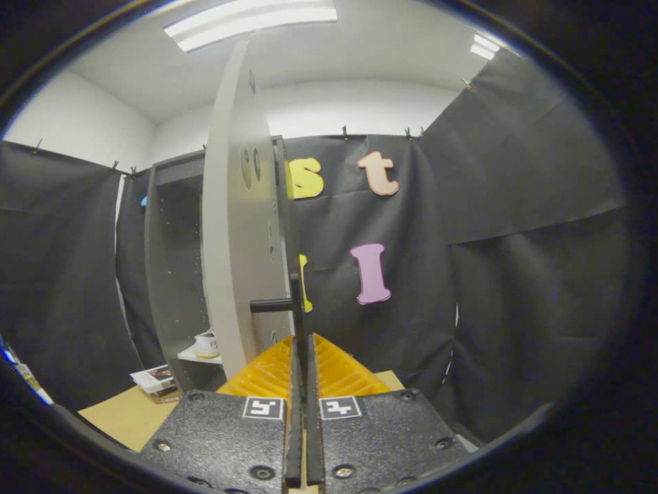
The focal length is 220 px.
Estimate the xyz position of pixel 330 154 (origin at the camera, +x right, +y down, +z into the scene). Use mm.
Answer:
(23, -544, 1041)

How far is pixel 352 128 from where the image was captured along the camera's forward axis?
1114 millimetres

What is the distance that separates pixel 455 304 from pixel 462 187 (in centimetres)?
59.8

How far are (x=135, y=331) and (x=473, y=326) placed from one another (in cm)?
171.5

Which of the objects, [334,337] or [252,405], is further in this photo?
[334,337]

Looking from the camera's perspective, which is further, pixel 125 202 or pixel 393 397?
pixel 125 202

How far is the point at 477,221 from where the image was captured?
729 mm

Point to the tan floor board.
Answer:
(128, 415)

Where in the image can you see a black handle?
(295, 302)

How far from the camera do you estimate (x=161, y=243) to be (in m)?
0.498

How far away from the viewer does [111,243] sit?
30.06 inches

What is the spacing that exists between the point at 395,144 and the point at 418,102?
0.653 metres

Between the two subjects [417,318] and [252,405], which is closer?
[252,405]

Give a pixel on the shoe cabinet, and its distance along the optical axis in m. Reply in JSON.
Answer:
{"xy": [171, 268], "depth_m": 0.534}

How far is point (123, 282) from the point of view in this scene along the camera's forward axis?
2.590ft

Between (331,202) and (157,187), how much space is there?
0.728 meters

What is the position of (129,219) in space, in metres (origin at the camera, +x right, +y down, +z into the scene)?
(-1.123, -0.193, 0.858)

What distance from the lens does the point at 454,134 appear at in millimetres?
720

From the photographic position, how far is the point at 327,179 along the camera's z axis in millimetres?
1021

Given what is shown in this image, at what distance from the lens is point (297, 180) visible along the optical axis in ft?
3.360

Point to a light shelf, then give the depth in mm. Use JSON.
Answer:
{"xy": [192, 356], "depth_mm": 449}
